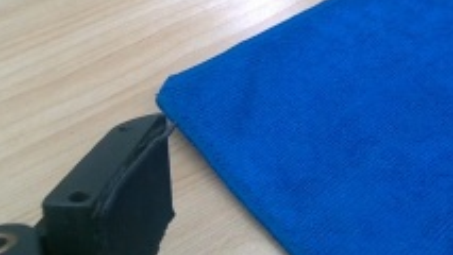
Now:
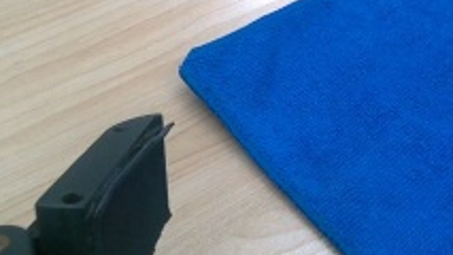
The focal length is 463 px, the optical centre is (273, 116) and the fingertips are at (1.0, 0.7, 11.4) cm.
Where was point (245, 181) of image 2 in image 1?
[222, 212]
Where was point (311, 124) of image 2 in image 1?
[290, 151]
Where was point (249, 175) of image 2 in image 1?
[226, 205]
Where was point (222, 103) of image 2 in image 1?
[199, 131]
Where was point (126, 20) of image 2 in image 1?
[104, 47]
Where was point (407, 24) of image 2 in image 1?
[387, 47]
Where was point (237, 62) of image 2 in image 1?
[214, 89]
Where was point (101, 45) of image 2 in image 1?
[78, 74]
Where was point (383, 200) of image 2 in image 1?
[362, 229]
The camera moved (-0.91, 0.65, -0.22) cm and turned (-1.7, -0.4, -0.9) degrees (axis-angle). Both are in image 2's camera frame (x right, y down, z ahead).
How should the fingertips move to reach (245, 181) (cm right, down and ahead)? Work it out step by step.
In image 1: (222, 212)
Lens distortion: small
With the camera's turn undone = (222, 212) rotated by (1.7, 0.4, 0.9) degrees = (224, 197)
Shift in x = 224 - 245 = -21 px
Pixels from centre = 224 - 273 = -49 px
Depth = (focal length * move right - pixels from centre * move ahead) / shift = (463 * (-0.91) - (-49) * (-0.22)) / (-21) = (-421.33 - 10.78) / (-21) = -432.11 / (-21) = 20.6 cm
Right of the camera = (x - centre x) * depth / focal length = (245 - 273) * 20.6 / 463 = -1.2 cm
Down from the camera = (y - centre y) * depth / focal length = (181 - 116) * 20.6 / 463 = 2.9 cm
From the fingertips = (right, down, depth) - fingertips = (-1.2, 2.9, 20.6) - (1.0, 0.7, 11.4) = (-2.2, 2.2, 9.2) cm
Would the fingertips close on that exact spot? no
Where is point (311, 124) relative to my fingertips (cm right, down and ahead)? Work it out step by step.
In image 1: (290, 151)
Lens distortion: small
With the camera's turn undone = (290, 151) rotated by (1.7, 0.4, 0.9) degrees = (293, 138)
Shift in x = 293 - 311 = -18 px
Pixels from centre = 293 - 273 = 20 px
Depth = (focal length * move right - pixels from centre * move ahead) / shift = (463 * (-0.91) - 20 * (-0.22)) / (-18) = (-421.33 - (-4.4)) / (-18) = -416.93 / (-18) = 23.2 cm
Right of the camera = (x - centre x) * depth / focal length = (311 - 273) * 23.2 / 463 = 1.9 cm
Down from the camera = (y - centre y) * depth / focal length = (124 - 116) * 23.2 / 463 = 0.4 cm
From the fingertips = (right, down, depth) - fingertips = (1.9, 0.4, 23.2) - (1.0, 0.7, 11.4) = (0.9, -0.3, 11.8) cm
Would the fingertips close on that exact spot? no
